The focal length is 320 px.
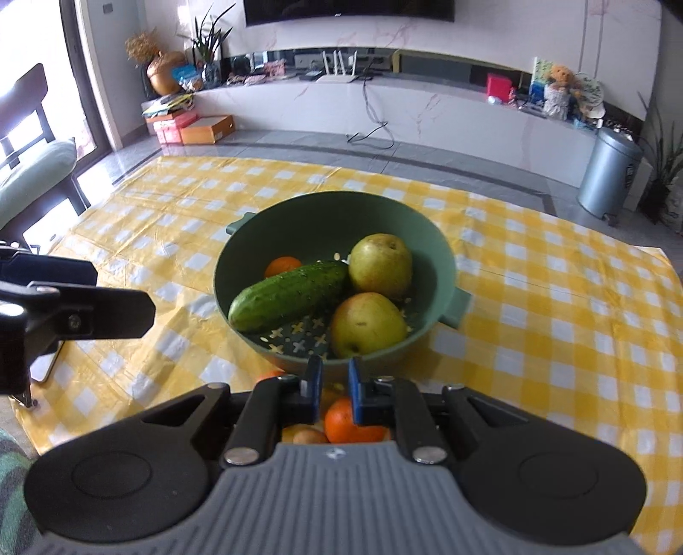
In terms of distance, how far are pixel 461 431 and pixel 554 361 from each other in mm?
264

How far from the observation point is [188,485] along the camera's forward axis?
4.4cm

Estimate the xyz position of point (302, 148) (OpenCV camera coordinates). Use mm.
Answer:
(-172, -700, 1503)

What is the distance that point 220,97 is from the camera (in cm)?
165.8

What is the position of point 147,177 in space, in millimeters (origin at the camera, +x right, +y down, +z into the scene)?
(-406, -236, 570)

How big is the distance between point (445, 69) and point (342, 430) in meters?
1.807

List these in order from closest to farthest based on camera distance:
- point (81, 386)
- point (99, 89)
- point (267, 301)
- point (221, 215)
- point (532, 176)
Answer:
point (267, 301) < point (81, 386) < point (221, 215) < point (532, 176) < point (99, 89)

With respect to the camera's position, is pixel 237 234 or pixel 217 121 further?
pixel 217 121

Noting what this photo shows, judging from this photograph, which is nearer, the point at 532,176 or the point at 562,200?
the point at 562,200

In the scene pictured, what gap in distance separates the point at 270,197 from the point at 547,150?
1432 mm

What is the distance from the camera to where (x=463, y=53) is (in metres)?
1.215

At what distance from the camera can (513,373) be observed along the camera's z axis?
25.2 cm

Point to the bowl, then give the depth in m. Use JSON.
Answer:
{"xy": [427, 239], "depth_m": 0.276}

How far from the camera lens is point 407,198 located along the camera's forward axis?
1.446ft

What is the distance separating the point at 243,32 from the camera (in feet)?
4.885

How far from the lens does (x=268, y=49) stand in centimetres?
155.4

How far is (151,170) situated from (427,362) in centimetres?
67.2

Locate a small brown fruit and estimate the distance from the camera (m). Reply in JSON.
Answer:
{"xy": [310, 436], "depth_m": 0.211}

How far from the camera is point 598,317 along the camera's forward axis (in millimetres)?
279
